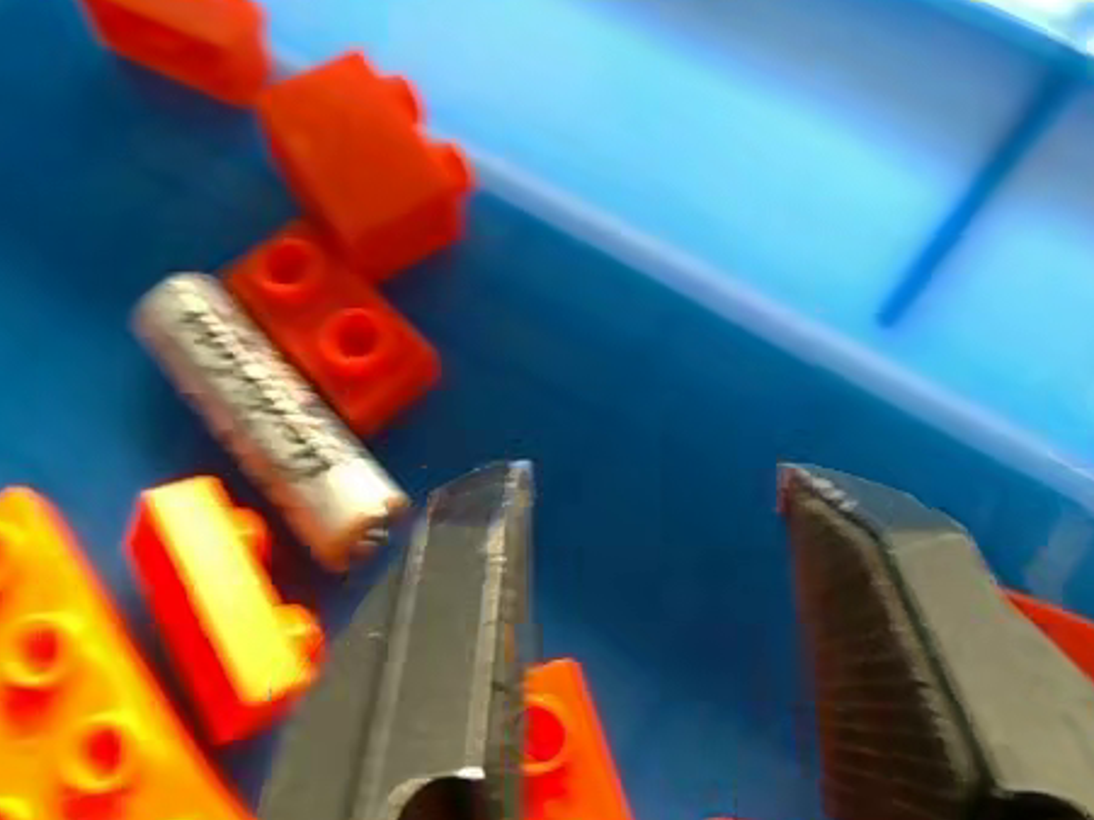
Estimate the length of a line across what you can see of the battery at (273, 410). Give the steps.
Real size ≈ 1.5 cm
Edges: (229, 449), (306, 382)
Size in pixels = √((306 - 229)² + (449 - 382)²) = 102 px
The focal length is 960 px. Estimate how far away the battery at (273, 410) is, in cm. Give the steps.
Depth = focal length · real size / size in pixels = 960 · 1.5 / 102 = 14.1 cm
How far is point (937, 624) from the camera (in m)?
0.066
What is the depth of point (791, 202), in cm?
13.4
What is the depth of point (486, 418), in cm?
14.7
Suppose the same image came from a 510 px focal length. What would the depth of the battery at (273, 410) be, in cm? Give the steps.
Depth = focal length · real size / size in pixels = 510 · 1.5 / 102 = 7.5 cm
